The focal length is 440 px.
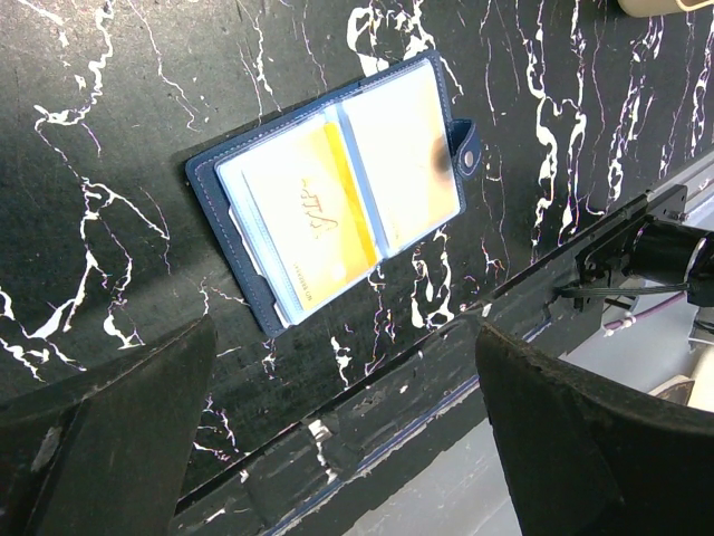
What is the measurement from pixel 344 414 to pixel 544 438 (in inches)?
8.73

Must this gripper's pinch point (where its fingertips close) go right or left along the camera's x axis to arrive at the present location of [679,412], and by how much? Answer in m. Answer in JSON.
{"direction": "right", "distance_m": 0.057}

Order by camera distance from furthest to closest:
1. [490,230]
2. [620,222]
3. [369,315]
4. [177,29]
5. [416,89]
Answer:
[620,222]
[490,230]
[369,315]
[416,89]
[177,29]

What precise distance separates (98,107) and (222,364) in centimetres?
13.5

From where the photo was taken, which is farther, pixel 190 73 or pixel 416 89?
pixel 416 89

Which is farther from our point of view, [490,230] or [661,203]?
[661,203]

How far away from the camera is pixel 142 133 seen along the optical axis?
180mm

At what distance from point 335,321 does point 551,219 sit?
0.716 ft

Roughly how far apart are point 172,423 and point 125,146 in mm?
121

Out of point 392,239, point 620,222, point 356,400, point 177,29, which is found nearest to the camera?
point 177,29

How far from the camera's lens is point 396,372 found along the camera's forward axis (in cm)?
31.9

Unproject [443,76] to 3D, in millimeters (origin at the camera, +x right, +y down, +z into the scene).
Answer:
(55, -114, 255)

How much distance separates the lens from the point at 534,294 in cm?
39.1

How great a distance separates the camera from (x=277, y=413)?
26.6 cm

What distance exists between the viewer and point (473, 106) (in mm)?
279

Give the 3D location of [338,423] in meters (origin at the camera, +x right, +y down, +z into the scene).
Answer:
(-0.007, 0.105, 0.302)

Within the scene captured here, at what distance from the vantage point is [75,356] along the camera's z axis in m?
0.192

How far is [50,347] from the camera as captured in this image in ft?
0.608

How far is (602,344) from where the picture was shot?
50.7cm

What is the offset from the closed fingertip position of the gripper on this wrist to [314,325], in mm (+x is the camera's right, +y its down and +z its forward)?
(-19, 13, 112)

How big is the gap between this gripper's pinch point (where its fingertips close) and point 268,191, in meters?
0.087

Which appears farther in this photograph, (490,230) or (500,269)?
(500,269)

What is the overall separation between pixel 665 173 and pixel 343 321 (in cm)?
41.5

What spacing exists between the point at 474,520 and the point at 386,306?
0.322 meters

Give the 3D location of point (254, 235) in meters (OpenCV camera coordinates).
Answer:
(-0.045, -0.017, 0.208)

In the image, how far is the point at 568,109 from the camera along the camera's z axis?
1.099 ft

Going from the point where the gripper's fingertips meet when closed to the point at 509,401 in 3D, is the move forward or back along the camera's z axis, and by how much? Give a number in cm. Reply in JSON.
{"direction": "back", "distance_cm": 3.3}
